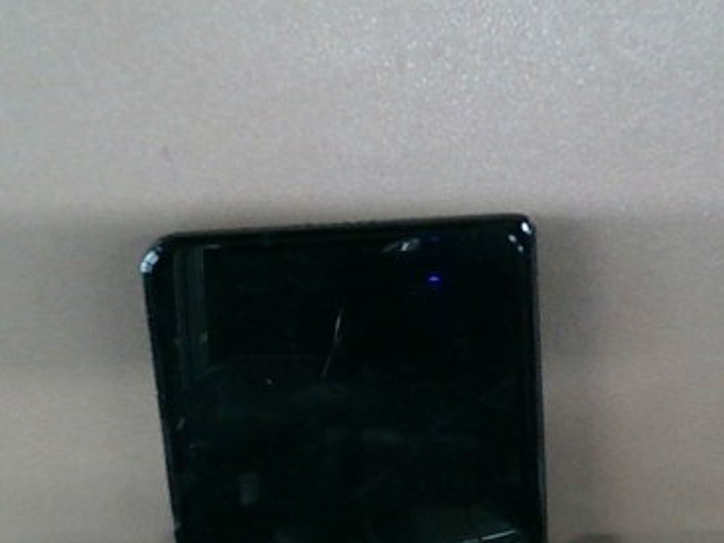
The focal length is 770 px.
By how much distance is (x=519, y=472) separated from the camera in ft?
0.444

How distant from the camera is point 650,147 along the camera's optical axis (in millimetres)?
136

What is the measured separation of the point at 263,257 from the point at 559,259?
0.179 feet

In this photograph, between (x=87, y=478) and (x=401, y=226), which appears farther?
(x=87, y=478)

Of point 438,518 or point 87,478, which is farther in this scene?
point 87,478

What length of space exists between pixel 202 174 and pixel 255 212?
12 millimetres

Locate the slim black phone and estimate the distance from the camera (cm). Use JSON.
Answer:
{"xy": [348, 478], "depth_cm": 13.9}

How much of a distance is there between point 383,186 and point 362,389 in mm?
38

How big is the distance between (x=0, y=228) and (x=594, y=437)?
121mm

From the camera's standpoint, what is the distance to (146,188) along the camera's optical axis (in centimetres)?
14.8

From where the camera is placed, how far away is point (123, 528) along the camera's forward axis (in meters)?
0.160

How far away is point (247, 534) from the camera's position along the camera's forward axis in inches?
5.63

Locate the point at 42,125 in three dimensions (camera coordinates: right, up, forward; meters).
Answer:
(-0.058, 0.027, 0.148)

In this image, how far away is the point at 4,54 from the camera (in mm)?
146

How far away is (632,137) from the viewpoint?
5.38 inches

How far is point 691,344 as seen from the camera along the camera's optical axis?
0.465ft

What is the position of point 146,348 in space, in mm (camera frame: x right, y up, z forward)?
(-41, -15, 153)

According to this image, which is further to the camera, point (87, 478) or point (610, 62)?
point (87, 478)
